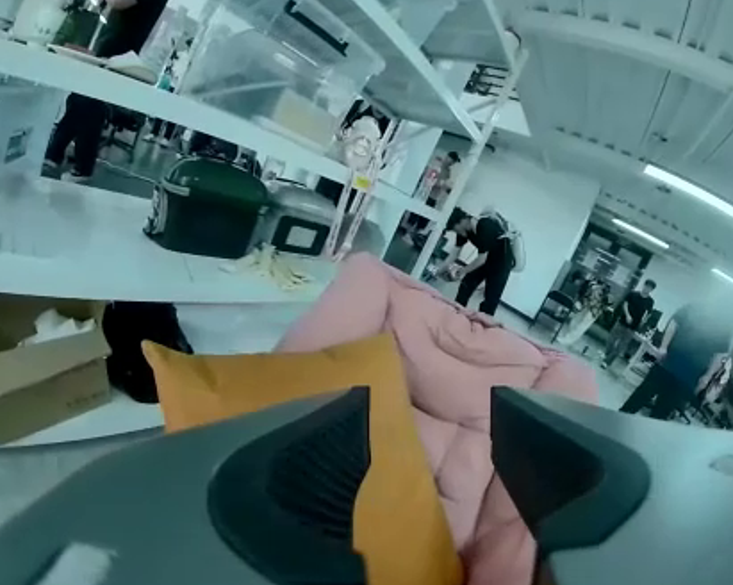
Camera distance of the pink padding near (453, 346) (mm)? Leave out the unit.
539
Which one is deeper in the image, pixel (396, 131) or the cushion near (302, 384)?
pixel (396, 131)
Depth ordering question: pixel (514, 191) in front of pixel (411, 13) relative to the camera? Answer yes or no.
No.
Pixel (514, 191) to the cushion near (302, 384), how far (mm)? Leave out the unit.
4907
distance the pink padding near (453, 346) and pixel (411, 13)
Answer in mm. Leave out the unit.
998
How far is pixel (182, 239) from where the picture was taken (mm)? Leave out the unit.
705
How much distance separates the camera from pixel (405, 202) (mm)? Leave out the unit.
977
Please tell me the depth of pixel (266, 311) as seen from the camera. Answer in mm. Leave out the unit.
1419
